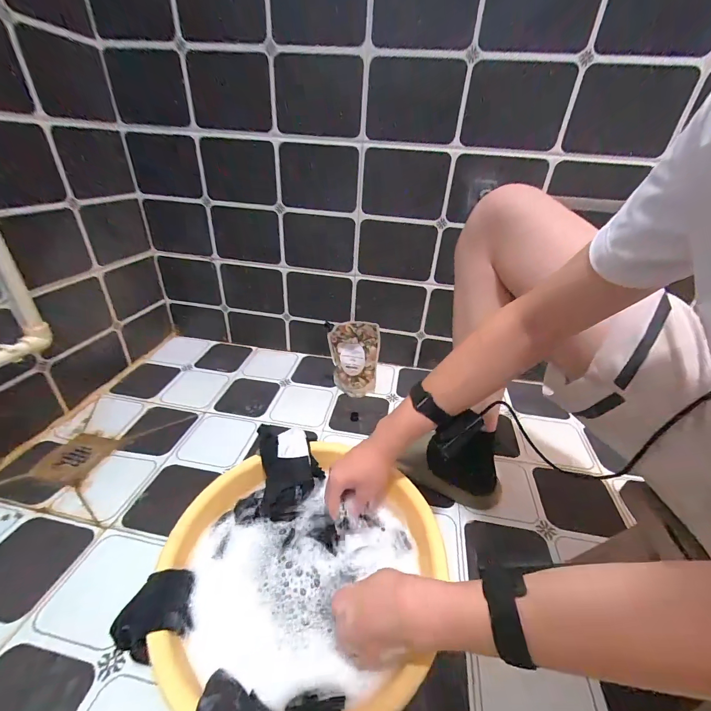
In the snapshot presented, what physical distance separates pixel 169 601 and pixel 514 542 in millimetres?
519

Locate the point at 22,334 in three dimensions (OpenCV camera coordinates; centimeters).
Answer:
(-63.4, -3.9, 62.6)

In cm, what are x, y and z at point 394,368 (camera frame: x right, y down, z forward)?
(11.7, 3.8, 98.5)

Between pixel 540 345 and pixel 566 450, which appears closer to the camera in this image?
pixel 540 345

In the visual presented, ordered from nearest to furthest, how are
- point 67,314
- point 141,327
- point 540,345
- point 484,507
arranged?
point 540,345 → point 484,507 → point 67,314 → point 141,327

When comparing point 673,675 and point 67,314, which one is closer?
point 673,675

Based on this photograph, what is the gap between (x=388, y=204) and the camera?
758 mm

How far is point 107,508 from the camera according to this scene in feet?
1.975

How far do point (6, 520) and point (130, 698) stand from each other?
0.396 metres

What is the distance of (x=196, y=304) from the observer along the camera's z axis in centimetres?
101.4

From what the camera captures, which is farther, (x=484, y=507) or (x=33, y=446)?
(x=33, y=446)

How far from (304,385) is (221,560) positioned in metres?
0.499

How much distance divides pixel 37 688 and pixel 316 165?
95.2cm

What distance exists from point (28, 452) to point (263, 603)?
2.146 feet

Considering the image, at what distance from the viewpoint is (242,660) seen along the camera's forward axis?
0.357m

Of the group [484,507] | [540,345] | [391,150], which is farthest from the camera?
[391,150]

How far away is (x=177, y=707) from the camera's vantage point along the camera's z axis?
302 millimetres

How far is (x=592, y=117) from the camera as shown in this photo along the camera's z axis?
625mm

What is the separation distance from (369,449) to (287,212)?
2.064 ft

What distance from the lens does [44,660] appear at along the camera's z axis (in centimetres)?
41.4

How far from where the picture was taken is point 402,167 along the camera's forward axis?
69.5 centimetres

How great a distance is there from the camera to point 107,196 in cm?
78.7

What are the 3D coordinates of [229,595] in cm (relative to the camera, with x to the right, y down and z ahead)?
(-15.8, 30.1, 41.2)
